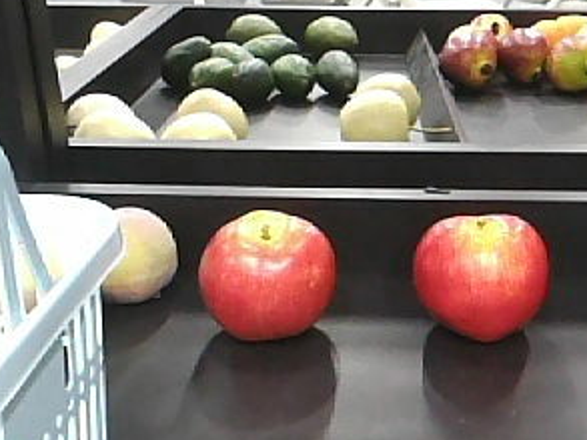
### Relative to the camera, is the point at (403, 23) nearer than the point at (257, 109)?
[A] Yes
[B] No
[B] No

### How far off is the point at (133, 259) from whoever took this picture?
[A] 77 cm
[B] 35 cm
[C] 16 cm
[A] 77 cm

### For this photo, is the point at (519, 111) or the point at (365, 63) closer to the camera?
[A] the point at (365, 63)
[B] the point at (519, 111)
[B] the point at (519, 111)

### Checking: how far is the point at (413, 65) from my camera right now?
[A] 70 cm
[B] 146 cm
[B] 146 cm

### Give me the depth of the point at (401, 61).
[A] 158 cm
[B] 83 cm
[A] 158 cm

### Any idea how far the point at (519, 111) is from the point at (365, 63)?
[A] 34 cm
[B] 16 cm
[A] 34 cm

